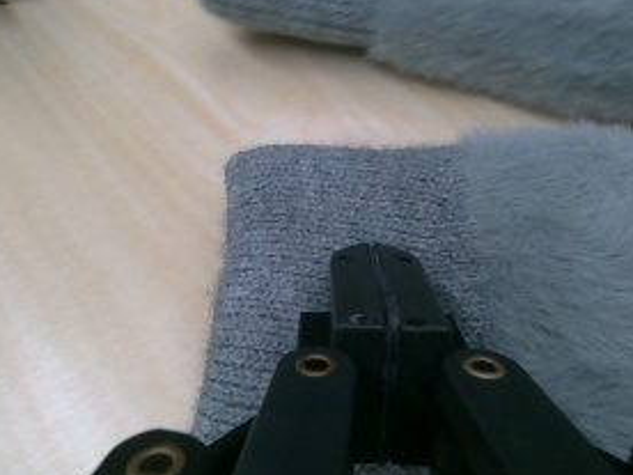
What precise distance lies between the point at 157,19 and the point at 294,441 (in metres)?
0.189

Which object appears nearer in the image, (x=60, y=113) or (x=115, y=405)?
(x=115, y=405)

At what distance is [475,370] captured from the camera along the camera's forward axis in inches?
2.85

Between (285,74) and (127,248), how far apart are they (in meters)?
0.082

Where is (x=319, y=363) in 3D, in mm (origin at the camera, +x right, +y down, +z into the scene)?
(1, 19, 74)

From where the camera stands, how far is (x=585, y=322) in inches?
4.07

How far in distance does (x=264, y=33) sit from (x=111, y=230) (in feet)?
0.307

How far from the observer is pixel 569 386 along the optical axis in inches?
3.72

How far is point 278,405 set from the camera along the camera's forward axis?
0.064 metres

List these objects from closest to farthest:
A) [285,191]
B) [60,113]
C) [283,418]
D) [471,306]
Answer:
1. [283,418]
2. [471,306]
3. [285,191]
4. [60,113]

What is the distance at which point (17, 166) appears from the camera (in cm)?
16.9

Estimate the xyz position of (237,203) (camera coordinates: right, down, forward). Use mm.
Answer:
(-21, -9, 130)

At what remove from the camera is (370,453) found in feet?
0.259

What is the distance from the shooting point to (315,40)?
186mm

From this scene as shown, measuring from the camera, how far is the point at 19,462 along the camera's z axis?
0.407ft

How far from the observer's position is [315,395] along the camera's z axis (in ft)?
0.214

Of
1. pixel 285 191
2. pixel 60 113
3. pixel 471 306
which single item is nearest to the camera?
pixel 471 306

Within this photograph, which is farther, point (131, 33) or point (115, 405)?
point (131, 33)

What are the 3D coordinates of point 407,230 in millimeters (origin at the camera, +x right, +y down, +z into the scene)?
(22, -2, 124)

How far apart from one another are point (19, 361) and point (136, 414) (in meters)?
0.038

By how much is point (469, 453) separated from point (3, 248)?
150mm

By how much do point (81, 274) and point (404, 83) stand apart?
4.78 inches
